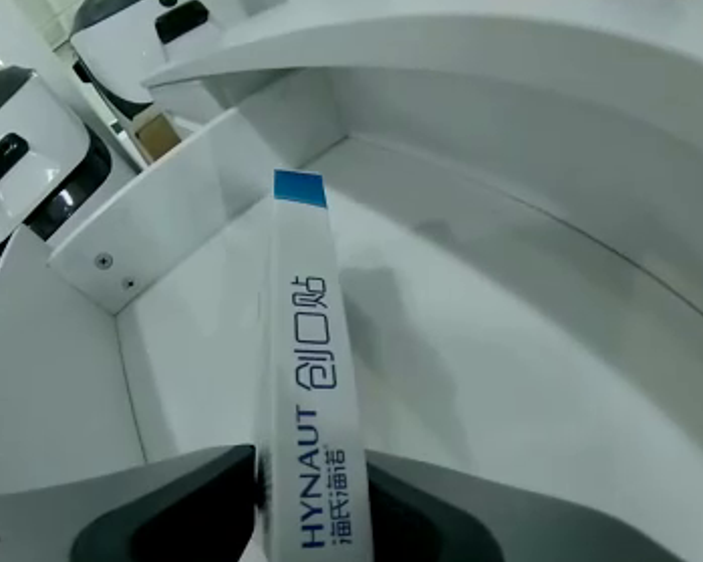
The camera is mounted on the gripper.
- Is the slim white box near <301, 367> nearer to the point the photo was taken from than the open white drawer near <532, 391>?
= yes
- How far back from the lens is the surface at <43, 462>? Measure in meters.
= 0.074
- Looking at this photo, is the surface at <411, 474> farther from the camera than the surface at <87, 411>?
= no
